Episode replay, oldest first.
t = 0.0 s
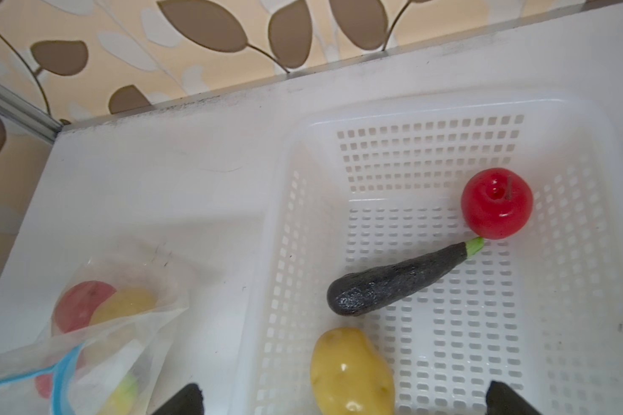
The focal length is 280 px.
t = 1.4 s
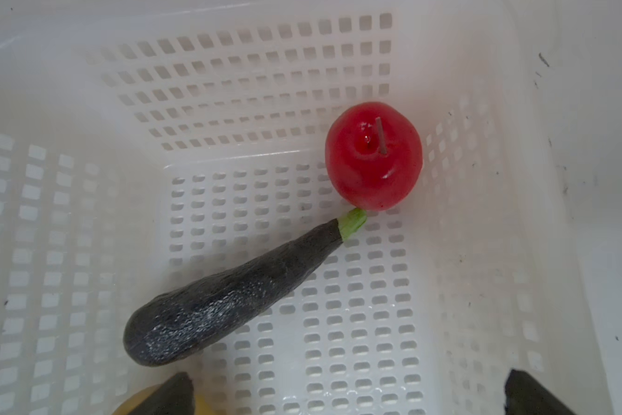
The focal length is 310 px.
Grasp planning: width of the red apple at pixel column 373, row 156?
6.1 cm

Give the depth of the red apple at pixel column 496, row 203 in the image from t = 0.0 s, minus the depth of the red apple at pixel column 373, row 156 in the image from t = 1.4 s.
7.1 cm

